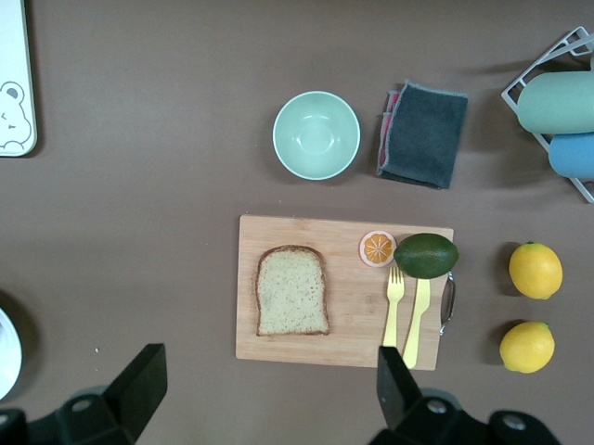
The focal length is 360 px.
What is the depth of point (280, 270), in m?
0.565
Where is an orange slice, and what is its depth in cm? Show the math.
Location: (378, 245)
Edge pixels: (377, 230), (377, 266)
Span in the image = 266 − 230 = 36 px
Real span ≈ 5.6 cm
Distance = focal length × real span / span in the image = 360 × 5.6 / 36 = 56.0 cm
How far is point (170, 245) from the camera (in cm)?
57.8
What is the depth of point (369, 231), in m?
0.550
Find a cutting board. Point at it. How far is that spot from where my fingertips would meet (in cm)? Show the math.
Where the fingertips would meet: pixel (275, 354), depth ≈ 16.4 cm
Cutting board: pixel (357, 301), depth ≈ 57.0 cm
Ahead = object depth − fingertip depth = 57.0 − 16.4 = 40.6 cm
Right of the fingertips ≈ 10.4 cm
Down from the fingertips ≈ 6.4 cm
Straight-line distance = √(ahead² + right² + down²) = √(40.6² + 10.4² + 6.4²) = 42.4 cm
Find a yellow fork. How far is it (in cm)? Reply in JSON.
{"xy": [394, 292], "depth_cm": 55.6}
